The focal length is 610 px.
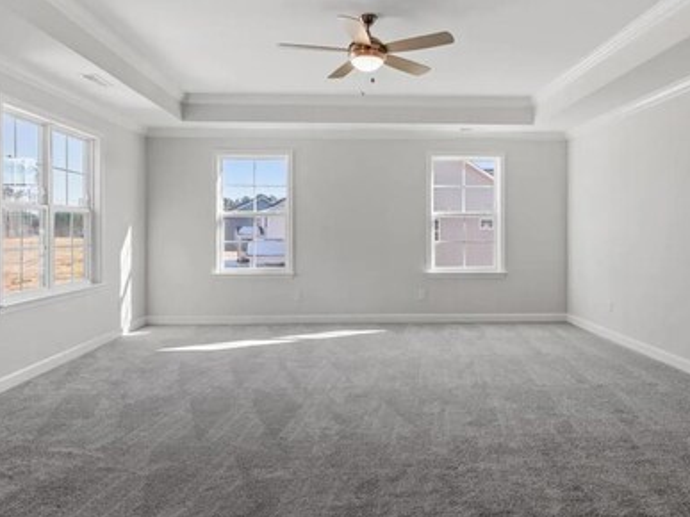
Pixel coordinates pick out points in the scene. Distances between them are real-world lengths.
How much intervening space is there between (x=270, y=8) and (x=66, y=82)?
2146 millimetres

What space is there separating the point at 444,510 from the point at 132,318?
563 cm

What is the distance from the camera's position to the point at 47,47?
4.19 m

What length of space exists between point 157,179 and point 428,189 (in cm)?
339

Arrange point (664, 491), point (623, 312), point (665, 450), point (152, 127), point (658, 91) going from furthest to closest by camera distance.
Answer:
point (152, 127) > point (623, 312) > point (658, 91) > point (665, 450) > point (664, 491)

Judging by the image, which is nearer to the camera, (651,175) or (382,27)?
(382,27)

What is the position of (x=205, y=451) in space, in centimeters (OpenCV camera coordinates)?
(-73, 102, 334)

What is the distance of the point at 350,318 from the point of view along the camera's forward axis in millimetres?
7842

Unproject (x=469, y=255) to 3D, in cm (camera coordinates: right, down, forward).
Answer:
(163, -4, 791)

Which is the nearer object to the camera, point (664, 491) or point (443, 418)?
point (664, 491)

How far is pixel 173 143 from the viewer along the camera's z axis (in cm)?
770

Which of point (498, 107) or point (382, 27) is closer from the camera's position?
point (382, 27)

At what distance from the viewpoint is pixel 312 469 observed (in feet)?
10.00

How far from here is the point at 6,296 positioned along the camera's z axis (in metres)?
4.90

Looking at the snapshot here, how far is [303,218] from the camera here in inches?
307

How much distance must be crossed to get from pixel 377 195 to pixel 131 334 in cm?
333

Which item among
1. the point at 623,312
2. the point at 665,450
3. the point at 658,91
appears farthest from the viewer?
the point at 623,312

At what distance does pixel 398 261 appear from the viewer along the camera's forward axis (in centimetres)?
780

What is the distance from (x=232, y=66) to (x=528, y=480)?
14.5ft

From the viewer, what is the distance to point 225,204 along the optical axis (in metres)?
7.86

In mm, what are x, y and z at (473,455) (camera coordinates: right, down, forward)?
(668, 1017, 3182)

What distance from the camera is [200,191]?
7.72m

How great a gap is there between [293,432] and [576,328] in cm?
469
